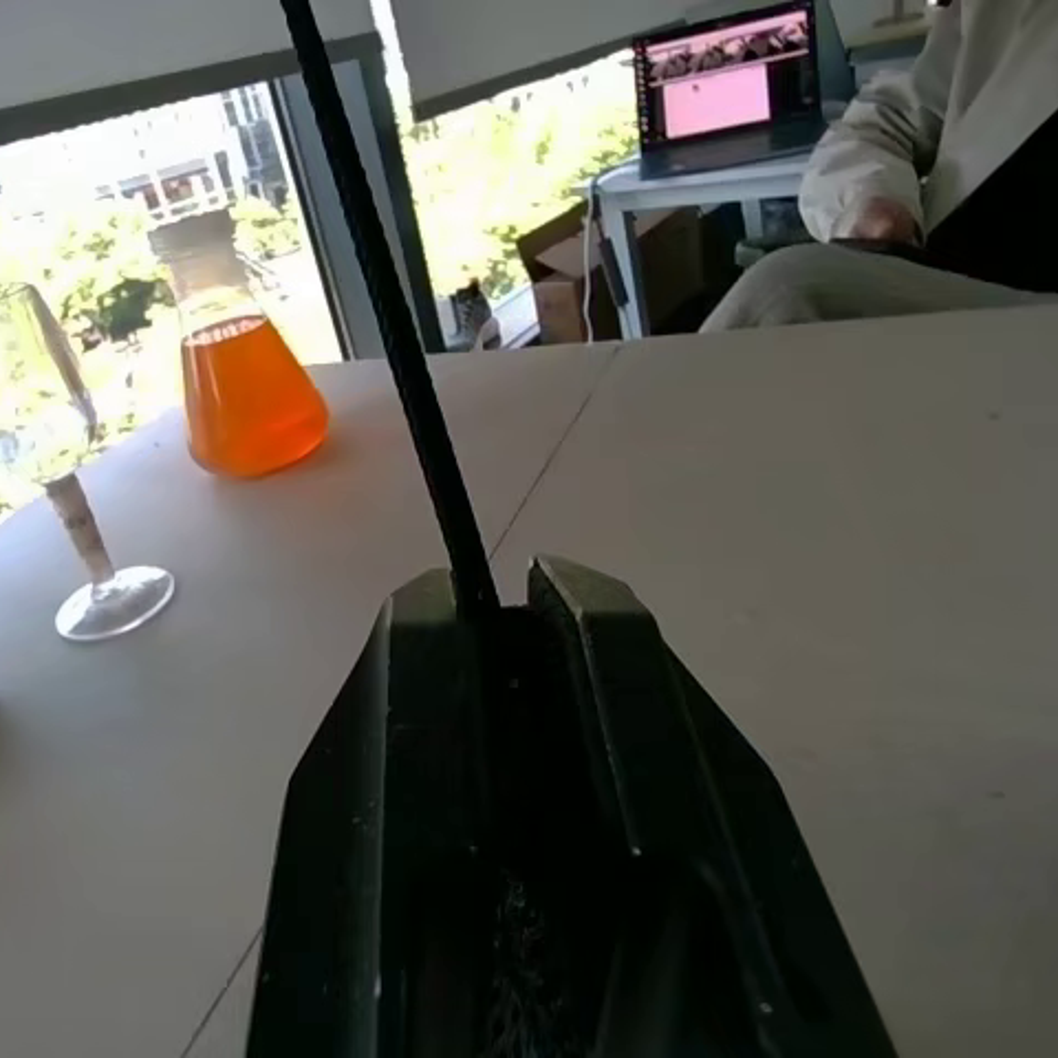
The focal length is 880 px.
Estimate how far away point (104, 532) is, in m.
0.56
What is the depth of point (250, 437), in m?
0.57
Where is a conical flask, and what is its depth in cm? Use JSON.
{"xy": [243, 375], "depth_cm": 55.5}
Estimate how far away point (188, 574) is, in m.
0.48
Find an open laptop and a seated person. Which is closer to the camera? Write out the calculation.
Open laptop: at (728, 76), depth ≈ 137.5 cm
Seated person: at (933, 155), depth ≈ 92.1 cm
Compare the depths: 92.1 < 137.5
Closer: seated person
